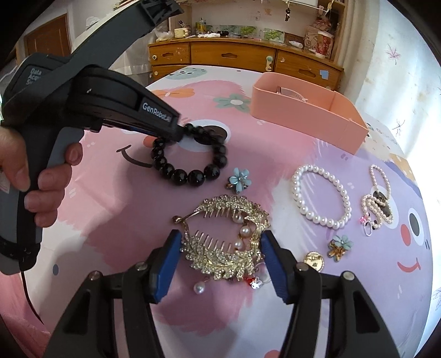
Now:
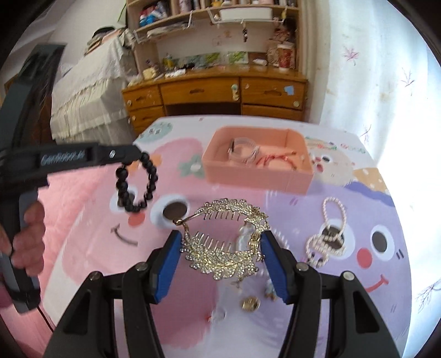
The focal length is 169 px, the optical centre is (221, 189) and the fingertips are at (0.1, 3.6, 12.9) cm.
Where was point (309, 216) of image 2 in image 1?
[360, 175]
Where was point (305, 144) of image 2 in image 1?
[354, 108]
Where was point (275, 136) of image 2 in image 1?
[321, 96]
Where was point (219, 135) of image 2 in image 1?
[266, 78]
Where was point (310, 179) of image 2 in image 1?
[363, 139]
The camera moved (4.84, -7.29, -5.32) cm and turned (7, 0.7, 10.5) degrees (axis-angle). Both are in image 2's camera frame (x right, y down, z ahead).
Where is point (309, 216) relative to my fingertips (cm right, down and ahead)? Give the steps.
Same point in image 1: (360, 175)
Lens distortion: too large to triangulate
Depth by eye ≈ 22.9 cm
Right of the camera ≈ 13.3 cm
Down from the camera ≈ 4.1 cm
From the fingertips = (right, down, depth) − fingertips = (13.3, 4.1, 22.9) − (0.1, 3.6, 12.9) = (13.2, 0.5, 10.0) cm
If I closed now, would that point be between the fingertips? no
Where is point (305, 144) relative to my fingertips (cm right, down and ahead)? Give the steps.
Same point in image 1: (354, 108)
Lens distortion: too large to triangulate
Depth by eye ≈ 26.7 cm
Right of the camera ≈ 15.1 cm
Down from the camera ≈ -8.1 cm
From the fingertips = (right, down, depth) − fingertips = (15.1, -8.1, 26.7) − (0.1, 3.6, 12.9) = (15.0, -11.7, 13.8) cm
If I closed now, would that point be between the fingertips? no
